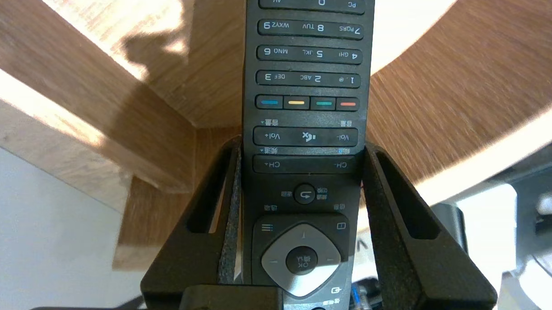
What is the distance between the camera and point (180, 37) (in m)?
0.185

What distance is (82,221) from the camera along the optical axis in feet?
2.939

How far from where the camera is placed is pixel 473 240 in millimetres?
314

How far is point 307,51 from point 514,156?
125 millimetres

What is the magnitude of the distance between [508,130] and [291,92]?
0.113 m

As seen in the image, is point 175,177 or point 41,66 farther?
point 175,177

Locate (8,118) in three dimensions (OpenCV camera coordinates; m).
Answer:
(-0.654, -0.090, 0.725)

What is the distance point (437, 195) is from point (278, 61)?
4.57 inches

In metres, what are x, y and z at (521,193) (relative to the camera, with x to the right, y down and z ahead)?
(0.247, 0.039, 0.291)

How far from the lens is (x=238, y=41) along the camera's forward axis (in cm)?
18.8

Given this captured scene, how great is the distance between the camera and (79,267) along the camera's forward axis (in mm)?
820

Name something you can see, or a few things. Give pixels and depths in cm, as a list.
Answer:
- remote [308,81]: 10.1 cm

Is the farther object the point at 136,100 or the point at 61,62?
the point at 136,100

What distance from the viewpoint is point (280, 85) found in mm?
100

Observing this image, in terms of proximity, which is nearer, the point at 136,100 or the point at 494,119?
the point at 494,119

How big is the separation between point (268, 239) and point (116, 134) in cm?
10.6

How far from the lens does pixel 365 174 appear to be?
0.339 ft

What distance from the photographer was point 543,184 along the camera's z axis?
0.290m
